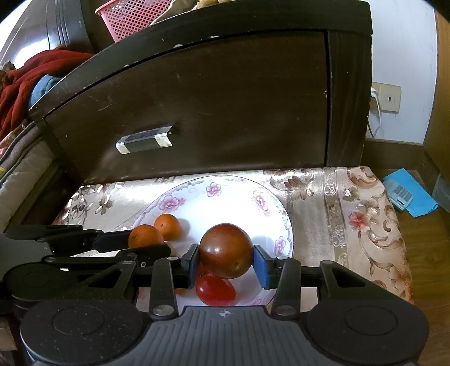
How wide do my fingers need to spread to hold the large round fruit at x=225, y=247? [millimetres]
I'd put it at 35 millimetres.
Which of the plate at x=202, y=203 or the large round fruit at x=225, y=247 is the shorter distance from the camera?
The large round fruit, by the look of it.
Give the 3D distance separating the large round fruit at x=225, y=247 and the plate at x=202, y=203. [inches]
Looks like 5.3 inches.
